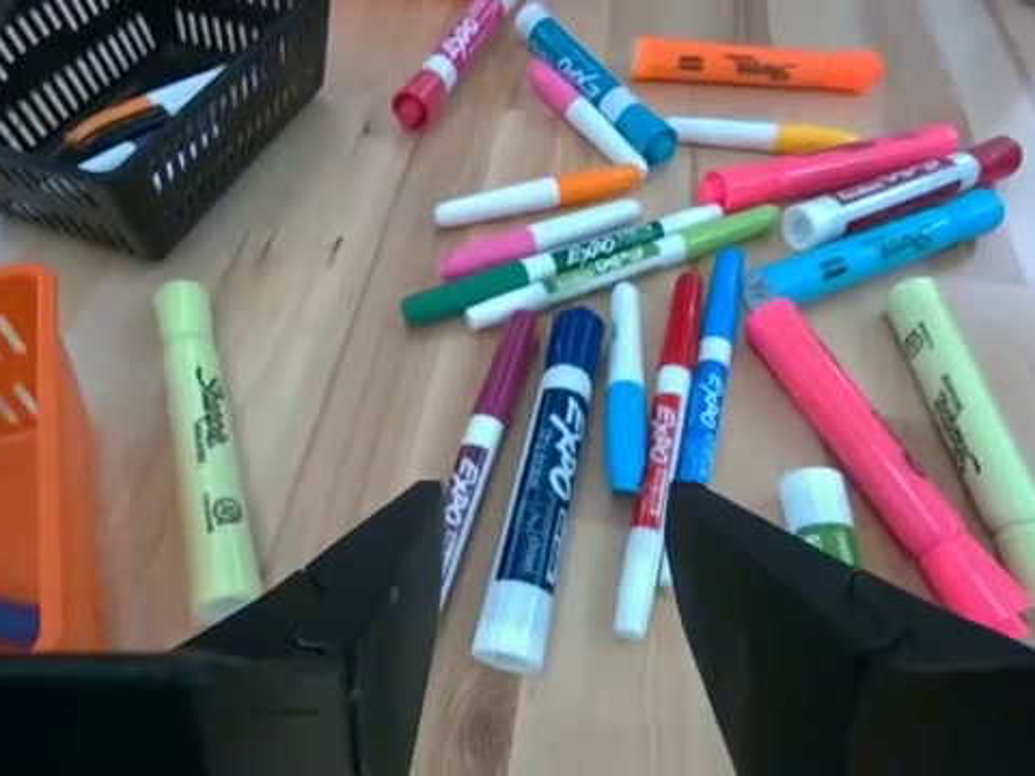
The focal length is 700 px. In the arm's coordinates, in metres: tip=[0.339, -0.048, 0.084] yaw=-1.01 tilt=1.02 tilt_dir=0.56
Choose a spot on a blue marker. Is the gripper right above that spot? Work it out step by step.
Blue marker: pixel (518, 604)
Spot straight below the gripper: (537, 680)
Gap right in the image ≈ -0.006 m
Gap up in the image ≈ 0.015 m
Image right, in the arm's axes = (cos(yaw), sin(yaw)) = (cos(-1.01), sin(-1.01)) = (0.532, -0.847)
Image up, in the arm's axes = (-sin(yaw), cos(yaw)) = (0.847, 0.532)
Move = gap right × image right + gap up × image up = -0.006 × (0.532, -0.847) + 0.015 × (0.847, 0.532) = (0.010, 0.013) m
Target = tip + move = (0.339, -0.048) + (0.010, 0.013) = (0.349, -0.035) m
Length of the move = √(0.010² + 0.013²) = 0.016 m
Lined up (within 0.02 m)? 0.016 < 0.02, so yes
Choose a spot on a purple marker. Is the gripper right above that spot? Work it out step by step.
Purple marker: pixel (494, 410)
Spot straight below the gripper: (537, 680)
Gap right in the image ≈ -0.012 m
Gap up in the image ≈ 0.079 m
Image right, in the arm's axes = (cos(yaw), sin(yaw)) = (cos(-1.01), sin(-1.01)) = (0.532, -0.847)
Image up, in the arm's axes = (-sin(yaw), cos(yaw)) = (0.847, 0.532)
Move = gap right × image right + gap up × image up = -0.012 × (0.532, -0.847) + 0.079 × (0.847, 0.532) = (0.061, 0.052) m
Target = tip + move = (0.339, -0.048) + (0.061, 0.052) = (0.400, 0.004) m
Length of the move = √(0.061² + 0.052²) = 0.080 m
Lined up (within 0.02 m)? 0.080 ≥ 0.02, so no
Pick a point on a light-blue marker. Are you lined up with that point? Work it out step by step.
Light-blue marker: pixel (852, 259)
Spot straight below the gripper: (537, 680)
Gap right in the image ≈ 0.120 m
Gap up in the image ≈ 0.144 m
Image right, in the arm's axes = (cos(yaw), sin(yaw)) = (cos(-1.01), sin(-1.01)) = (0.532, -0.847)
Image up, in the arm's axes = (-sin(yaw), cos(yaw)) = (0.847, 0.532)
Move = gap right × image right + gap up × image up = 0.120 × (0.532, -0.847) + 0.144 × (0.847, 0.532) = (0.186, -0.025) m
Target = tip + move = (0.339, -0.048) + (0.186, -0.025) = (0.525, -0.073) m
Length of the move = √(0.186² + (-0.025)²) = 0.188 m
Lined up (within 0.02 m)? 0.188 ≥ 0.02, so no
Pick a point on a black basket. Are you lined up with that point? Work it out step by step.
Black basket: pixel (83, 52)
Spot straight below the gripper: (537, 680)
Gap right in the image ≈ -0.192 m
Gap up in the image ≈ 0.253 m
Image right, in the arm's axes = (cos(yaw), sin(yaw)) = (cos(-1.01), sin(-1.01)) = (0.532, -0.847)
Image up, in the arm's axes = (-sin(yaw), cos(yaw)) = (0.847, 0.532)
Move = gap right × image right + gap up × image up = -0.192 × (0.532, -0.847) + 0.253 × (0.847, 0.532) = (0.112, 0.297) m
Target = tip + move = (0.339, -0.048) + (0.112, 0.297) = (0.451, 0.249) m
Length of the move = √(0.112² + 0.297²) = 0.317 m
Lined up (within 0.02 m)? 0.317 ≥ 0.02, so no
